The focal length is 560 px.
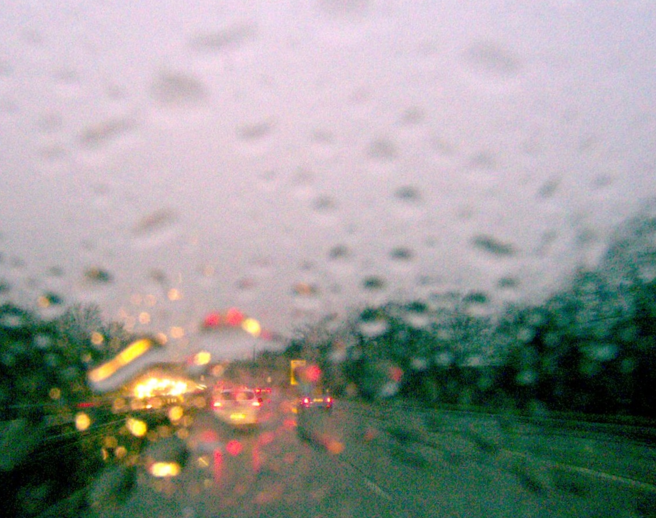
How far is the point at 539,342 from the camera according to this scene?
38.3 m

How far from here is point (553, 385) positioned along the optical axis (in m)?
38.3

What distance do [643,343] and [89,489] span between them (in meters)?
34.3

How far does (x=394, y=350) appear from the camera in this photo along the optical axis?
63.2 meters

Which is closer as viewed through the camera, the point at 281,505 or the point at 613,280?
the point at 281,505

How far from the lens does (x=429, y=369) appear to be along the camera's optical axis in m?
55.0

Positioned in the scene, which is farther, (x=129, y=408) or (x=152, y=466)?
(x=129, y=408)

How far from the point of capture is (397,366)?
6350cm

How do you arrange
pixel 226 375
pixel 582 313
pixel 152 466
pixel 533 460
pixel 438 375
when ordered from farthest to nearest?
1. pixel 438 375
2. pixel 582 313
3. pixel 226 375
4. pixel 533 460
5. pixel 152 466

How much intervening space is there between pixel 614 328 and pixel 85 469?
121 ft

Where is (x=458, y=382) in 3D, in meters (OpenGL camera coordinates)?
(11.46, -11.04, -51.72)

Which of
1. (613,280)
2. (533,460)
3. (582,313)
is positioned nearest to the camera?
(533,460)

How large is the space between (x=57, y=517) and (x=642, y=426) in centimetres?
2003

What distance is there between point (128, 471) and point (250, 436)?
8.73m

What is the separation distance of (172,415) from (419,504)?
1994cm

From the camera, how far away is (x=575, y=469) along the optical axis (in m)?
9.99

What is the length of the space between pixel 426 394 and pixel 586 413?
27534 mm

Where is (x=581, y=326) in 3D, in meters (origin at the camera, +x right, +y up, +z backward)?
(15.44, -4.45, -37.79)

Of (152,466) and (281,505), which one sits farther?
(152,466)

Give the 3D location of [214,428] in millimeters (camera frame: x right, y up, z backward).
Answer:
(-3756, -5434, -17652)

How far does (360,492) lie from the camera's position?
25.7ft

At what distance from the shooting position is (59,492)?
22.2 ft

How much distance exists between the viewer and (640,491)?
797 centimetres
